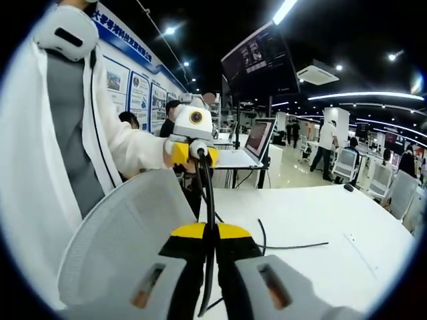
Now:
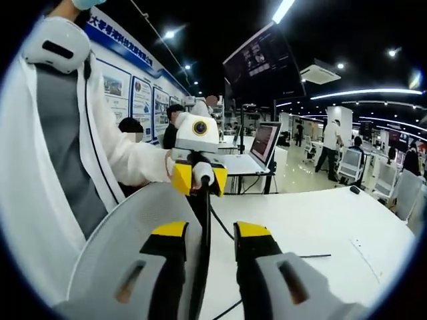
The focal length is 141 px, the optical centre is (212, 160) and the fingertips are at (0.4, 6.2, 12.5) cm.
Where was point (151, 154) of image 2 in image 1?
[150, 142]
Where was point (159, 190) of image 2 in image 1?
[155, 177]
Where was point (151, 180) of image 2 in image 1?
[148, 167]
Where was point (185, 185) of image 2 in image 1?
[183, 155]
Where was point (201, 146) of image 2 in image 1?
[196, 133]
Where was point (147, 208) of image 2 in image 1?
[142, 193]
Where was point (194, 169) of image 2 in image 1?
[191, 145]
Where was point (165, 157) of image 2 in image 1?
[163, 143]
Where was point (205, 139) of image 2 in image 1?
[200, 127]
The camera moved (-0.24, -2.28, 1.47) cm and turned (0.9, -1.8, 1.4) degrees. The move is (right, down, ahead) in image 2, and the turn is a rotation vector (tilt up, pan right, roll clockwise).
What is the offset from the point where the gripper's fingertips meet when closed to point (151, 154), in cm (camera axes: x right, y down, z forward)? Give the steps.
Match in image 1: (150, 142)
Lens distortion: small
Corrected for the turn = (150, 142) rotated by (-0.9, 1.8, -1.4) degrees = (155, 146)
Disparity in y = 146 - 154 = -8 px, too small to triangulate
Depth by eye ≈ 30.1 cm
Right of the camera ≈ -14.0 cm
Down from the camera ≈ -1.4 cm
Offset = (right, down, depth) - fingertips = (-14.0, -1.4, 30.1) - (0.4, 6.2, 12.5) = (-14.4, -7.6, 17.6) cm
Would the fingertips close on that exact spot? no
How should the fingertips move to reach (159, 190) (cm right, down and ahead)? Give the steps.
Match in image 1: (155, 177)
Lens distortion: small
Corrected for the turn = (155, 177) rotated by (-0.9, 1.8, -1.4) degrees = (160, 180)
Disparity in y = 180 - 190 = -10 px
Pixels from centre = 180 - 160 = 20 px
Depth = (focal length * move down - pixels from centre * move ahead) / disparity = (141 * (-2.28) - 20 * 1.47) / (-10) = (-321.48 - 29.4) / (-10) = -350.88 / (-10) = 35.1 cm
Right of the camera ≈ -14.1 cm
Down from the camera ≈ 7.9 cm
Offset = (right, down, depth) - fingertips = (-14.1, 7.9, 35.1) - (0.4, 6.2, 12.5) = (-14.5, 1.7, 22.6) cm
Would the fingertips close on that exact spot? no
